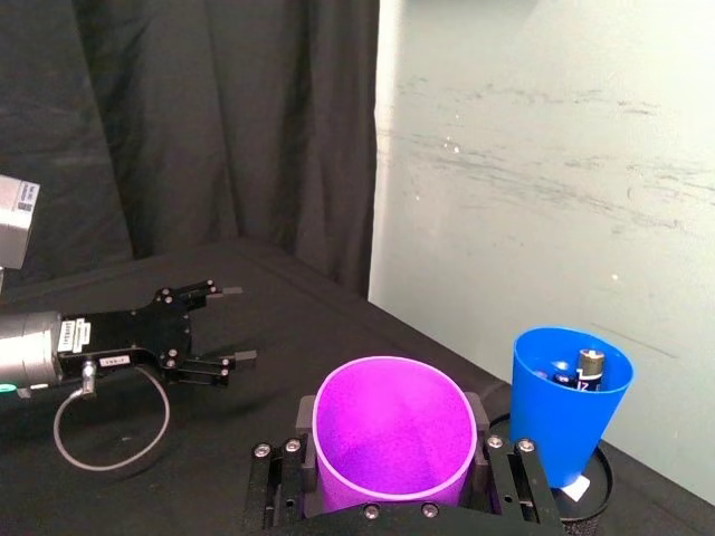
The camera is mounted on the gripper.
The camera sees pixel [407, 314] at a depth of 106cm.
From the viewpoint, pixel [133, 227] is farther than pixel [417, 439] by approximately 60cm.
Looking through the camera, pixel [584, 385] is about 26cm away.
Along the camera's viewing axis, pixel [542, 247] is 74cm out.
Relative to the camera, pixel [496, 109] sits at a depth of 74cm.
Pixel [111, 152] lies at roughly 70cm from the camera.
Pixel [111, 152] lies at a distance from pixel [584, 385] of about 73cm.
The actual distance between pixel [496, 109] and pixel [417, 439] is close to 70cm.
